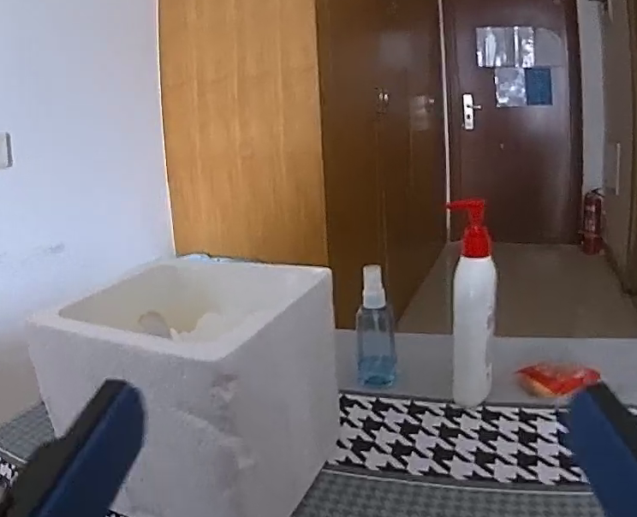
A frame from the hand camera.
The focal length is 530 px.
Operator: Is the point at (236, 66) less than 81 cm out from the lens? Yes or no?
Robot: no
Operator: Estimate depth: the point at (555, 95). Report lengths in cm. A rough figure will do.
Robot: Close to 344 cm.
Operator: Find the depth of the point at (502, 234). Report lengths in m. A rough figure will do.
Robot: That's 3.86 m.
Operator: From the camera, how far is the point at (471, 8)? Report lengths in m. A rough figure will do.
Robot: About 3.49 m from the camera.
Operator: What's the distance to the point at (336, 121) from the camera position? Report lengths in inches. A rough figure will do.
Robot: About 65 in from the camera.
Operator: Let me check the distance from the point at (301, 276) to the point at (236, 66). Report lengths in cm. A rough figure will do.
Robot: I'd say 135 cm.
